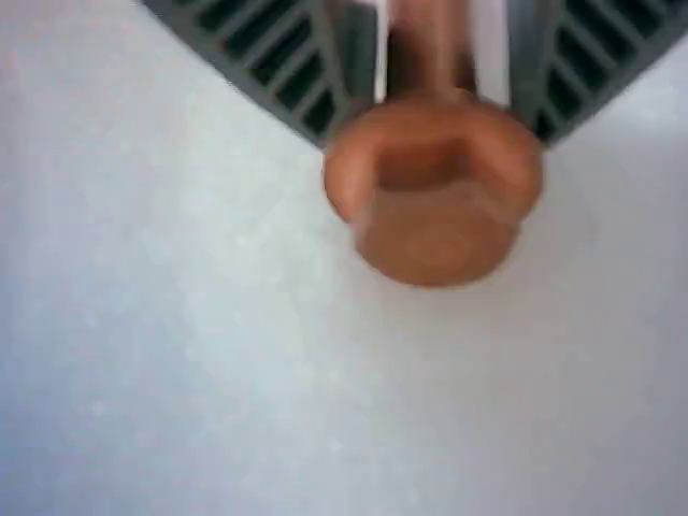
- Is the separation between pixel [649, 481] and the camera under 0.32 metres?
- yep
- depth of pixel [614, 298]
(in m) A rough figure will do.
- ~0.14 metres
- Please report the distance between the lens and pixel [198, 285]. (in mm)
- ~144 millimetres
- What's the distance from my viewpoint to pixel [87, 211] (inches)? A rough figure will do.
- ~5 inches
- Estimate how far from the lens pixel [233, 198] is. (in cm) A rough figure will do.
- ~13 centimetres
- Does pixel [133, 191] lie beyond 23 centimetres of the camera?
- nope
